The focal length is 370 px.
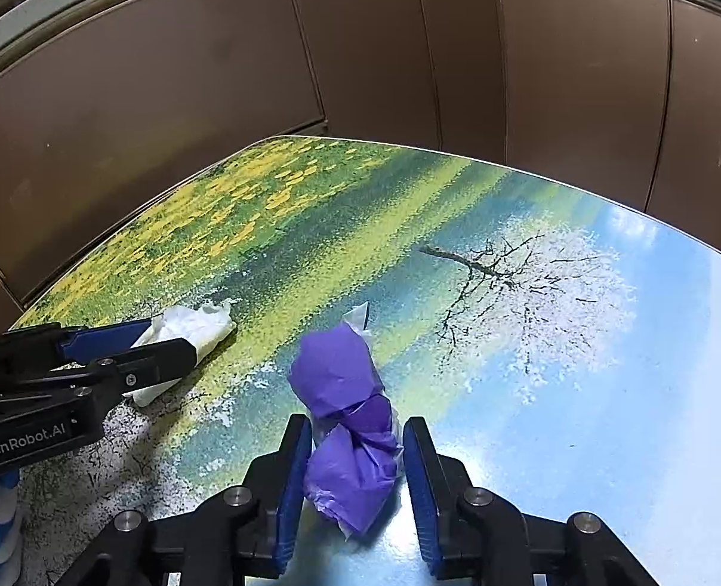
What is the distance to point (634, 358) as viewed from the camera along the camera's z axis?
0.131 metres

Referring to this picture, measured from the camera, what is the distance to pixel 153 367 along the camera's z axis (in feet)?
0.458

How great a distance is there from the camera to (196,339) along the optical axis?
174 mm

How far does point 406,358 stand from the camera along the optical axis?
0.518 feet

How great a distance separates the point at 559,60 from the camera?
0.683m

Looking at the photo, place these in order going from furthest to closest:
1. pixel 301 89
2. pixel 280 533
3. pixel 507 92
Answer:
1. pixel 507 92
2. pixel 301 89
3. pixel 280 533

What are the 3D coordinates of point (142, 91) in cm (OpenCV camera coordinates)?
(-28.7, -28.2, 37.8)

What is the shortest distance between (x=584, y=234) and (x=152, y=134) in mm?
513

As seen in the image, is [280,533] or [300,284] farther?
[300,284]

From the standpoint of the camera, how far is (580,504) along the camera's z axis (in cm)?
9.6

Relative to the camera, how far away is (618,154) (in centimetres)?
71.0

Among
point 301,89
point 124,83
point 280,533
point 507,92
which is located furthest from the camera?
point 507,92

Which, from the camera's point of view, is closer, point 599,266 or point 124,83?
point 599,266

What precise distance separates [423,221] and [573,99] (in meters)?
0.827

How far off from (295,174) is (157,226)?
147 millimetres

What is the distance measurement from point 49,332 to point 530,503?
23.5cm

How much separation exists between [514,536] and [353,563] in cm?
6.7

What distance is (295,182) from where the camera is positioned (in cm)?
31.6

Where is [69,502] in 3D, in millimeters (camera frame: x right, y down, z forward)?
(-152, 103, 122)

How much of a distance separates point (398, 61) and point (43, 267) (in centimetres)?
70.9

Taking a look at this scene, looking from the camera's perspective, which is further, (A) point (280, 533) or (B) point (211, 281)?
(B) point (211, 281)

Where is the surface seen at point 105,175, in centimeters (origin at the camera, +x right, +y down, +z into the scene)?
(-34.4, -17.2, 39.7)

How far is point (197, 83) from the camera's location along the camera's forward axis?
1.397 feet
